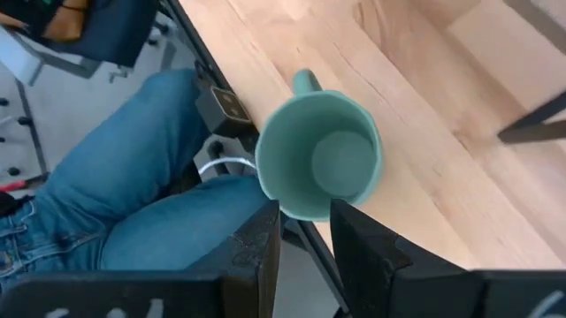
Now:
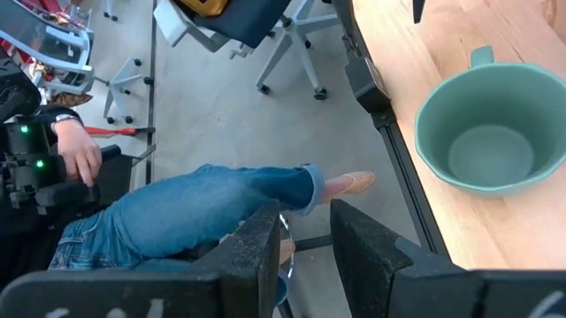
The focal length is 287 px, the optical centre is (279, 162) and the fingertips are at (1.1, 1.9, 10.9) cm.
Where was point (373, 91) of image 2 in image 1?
[226, 122]
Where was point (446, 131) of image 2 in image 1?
[298, 149]
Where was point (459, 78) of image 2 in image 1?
[283, 110]
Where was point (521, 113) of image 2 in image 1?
[351, 121]
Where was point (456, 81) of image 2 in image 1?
[282, 114]
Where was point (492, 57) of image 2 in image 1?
[310, 80]
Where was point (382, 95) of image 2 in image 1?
[237, 123]
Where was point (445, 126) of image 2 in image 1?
[294, 147]
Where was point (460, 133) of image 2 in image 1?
[315, 145]
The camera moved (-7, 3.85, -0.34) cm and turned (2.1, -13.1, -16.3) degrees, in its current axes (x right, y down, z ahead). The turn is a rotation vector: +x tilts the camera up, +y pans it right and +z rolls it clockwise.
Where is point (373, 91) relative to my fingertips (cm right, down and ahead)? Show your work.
Match in image 1: (226, 122)
Lens distortion: small
Without the rotation = (226, 122) rotated by (-2.1, 13.1, 16.3) degrees = (303, 129)
Shift in x = 303 - 373 = -70 px
Pixels from centre = 303 - 279 = 24 px
Depth = (focal length * move right - pixels from centre * move ahead) / shift = (287 * (-7) - 24 * (-0.34)) / (-70) = (-2009 - (-8.16)) / (-70) = -2000.84 / (-70) = 28.6 cm
Right of the camera = (x - centre x) * depth / focal length = (373 - 279) * 28.6 / 287 = 9.4 cm
Down from the camera = (y - centre y) * depth / focal length = (91 - 162) * 28.6 / 287 = -7.1 cm
From the fingertips = (right, down, depth) - fingertips = (9.4, -7.1, 28.6) - (1.1, 1.9, 10.9) = (8.3, -9.0, 17.7) cm
Between the fingers? no
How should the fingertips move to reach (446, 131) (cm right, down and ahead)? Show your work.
Match in image 1: (298, 149)
Lens distortion: small
Without the rotation = (298, 149) rotated by (-2.1, 13.1, 16.3) degrees = (367, 175)
Shift in x = 367 - 446 = -79 px
Pixels from centre = 367 - 279 = 88 px
Depth = (focal length * move right - pixels from centre * move ahead) / shift = (287 * (-7) - 88 * (-0.34)) / (-79) = (-2009 - (-29.92)) / (-79) = -1979.08 / (-79) = 25.1 cm
Right of the camera = (x - centre x) * depth / focal length = (446 - 279) * 25.1 / 287 = 14.6 cm
Down from the camera = (y - centre y) * depth / focal length = (131 - 162) * 25.1 / 287 = -2.7 cm
From the fingertips = (right, down, depth) - fingertips = (14.6, -2.7, 25.1) - (1.1, 1.9, 10.9) = (13.5, -4.6, 14.2) cm
Between the fingers? no
